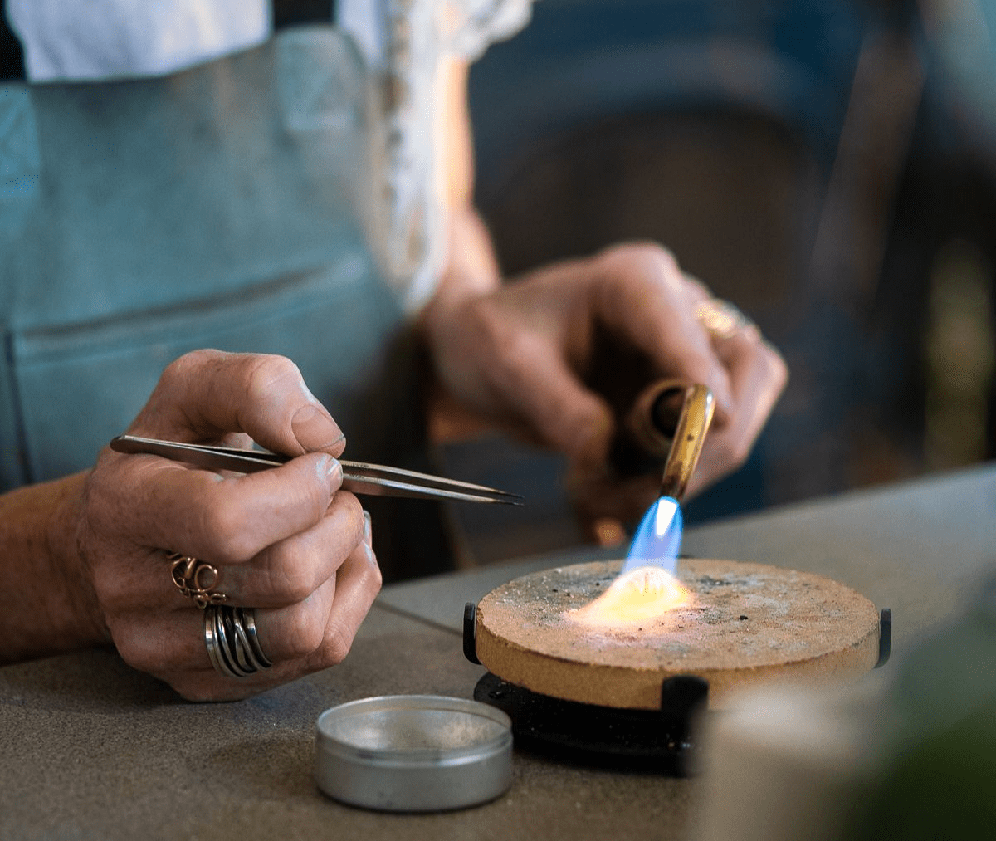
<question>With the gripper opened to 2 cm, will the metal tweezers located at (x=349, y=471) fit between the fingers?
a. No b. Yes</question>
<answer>b. Yes</answer>
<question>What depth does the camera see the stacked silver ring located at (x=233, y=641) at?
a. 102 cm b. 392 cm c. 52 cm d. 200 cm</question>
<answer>c. 52 cm</answer>
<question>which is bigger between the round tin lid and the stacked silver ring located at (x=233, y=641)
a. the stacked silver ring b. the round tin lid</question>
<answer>b. the round tin lid</answer>
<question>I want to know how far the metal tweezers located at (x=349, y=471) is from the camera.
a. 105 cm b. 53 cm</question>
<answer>b. 53 cm</answer>
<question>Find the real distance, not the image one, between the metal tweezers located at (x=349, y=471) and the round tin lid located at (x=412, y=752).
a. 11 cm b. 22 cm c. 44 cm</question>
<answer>a. 11 cm</answer>
